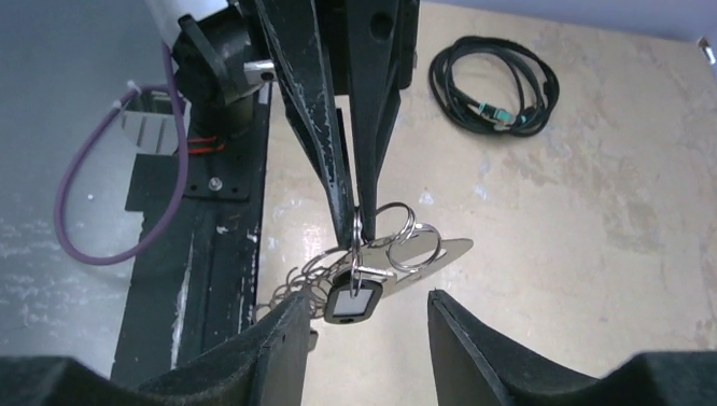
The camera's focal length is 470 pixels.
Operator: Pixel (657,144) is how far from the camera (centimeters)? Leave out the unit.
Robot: 64.2
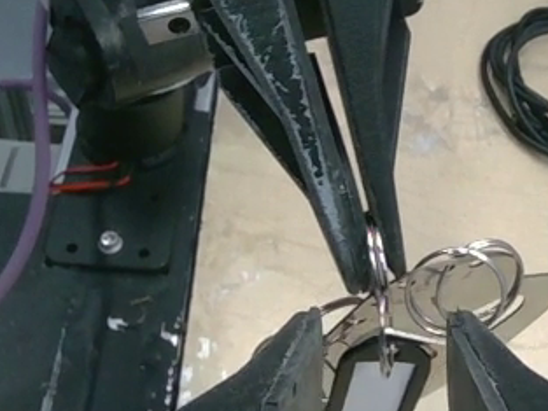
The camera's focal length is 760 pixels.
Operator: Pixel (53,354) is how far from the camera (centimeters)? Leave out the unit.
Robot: 43.3
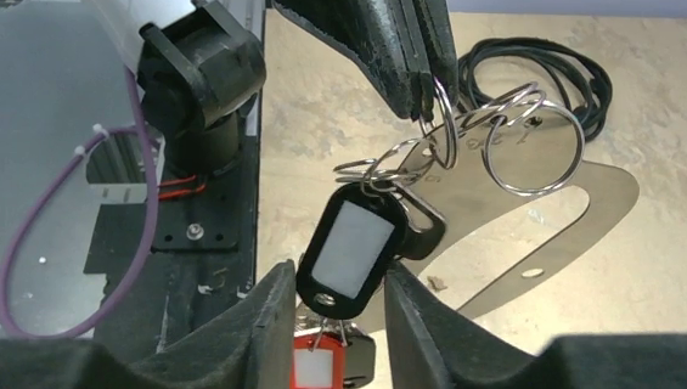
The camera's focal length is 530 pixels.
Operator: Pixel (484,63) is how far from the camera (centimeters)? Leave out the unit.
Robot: 61.0
